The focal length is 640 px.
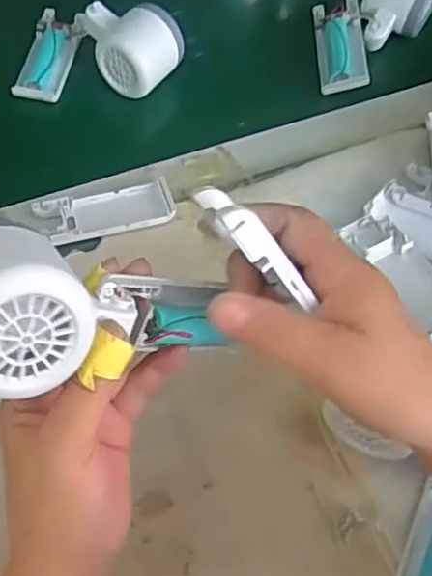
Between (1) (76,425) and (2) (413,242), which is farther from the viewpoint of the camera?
(2) (413,242)

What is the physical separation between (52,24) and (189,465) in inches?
16.03

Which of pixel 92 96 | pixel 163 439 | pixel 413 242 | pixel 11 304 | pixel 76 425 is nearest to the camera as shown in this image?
pixel 11 304

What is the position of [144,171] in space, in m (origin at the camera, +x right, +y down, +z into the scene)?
(-0.059, -0.094, 0.526)

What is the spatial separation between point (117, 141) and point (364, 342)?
37.2cm

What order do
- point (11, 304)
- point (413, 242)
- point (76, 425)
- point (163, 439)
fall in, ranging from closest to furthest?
point (11, 304) → point (76, 425) → point (163, 439) → point (413, 242)

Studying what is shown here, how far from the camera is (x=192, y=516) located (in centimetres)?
39.8

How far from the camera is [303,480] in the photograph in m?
0.420

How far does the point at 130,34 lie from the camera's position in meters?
0.527

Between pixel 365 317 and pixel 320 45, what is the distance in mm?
404

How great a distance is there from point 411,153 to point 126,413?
0.339m

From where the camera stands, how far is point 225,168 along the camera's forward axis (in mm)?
537

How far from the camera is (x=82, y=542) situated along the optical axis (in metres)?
0.256

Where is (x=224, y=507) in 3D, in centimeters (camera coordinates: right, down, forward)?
(0.5, 14.0, 40.4)

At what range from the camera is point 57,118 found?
0.562m

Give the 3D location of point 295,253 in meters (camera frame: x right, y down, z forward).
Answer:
(0.034, -0.015, 0.295)

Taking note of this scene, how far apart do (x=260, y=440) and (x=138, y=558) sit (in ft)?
0.360

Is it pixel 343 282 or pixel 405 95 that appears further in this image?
pixel 405 95

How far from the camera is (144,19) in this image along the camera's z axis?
53.1 cm

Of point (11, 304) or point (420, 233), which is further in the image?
point (420, 233)

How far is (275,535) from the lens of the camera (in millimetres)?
403

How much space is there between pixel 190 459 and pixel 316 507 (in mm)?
85

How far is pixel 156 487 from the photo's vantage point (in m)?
0.402
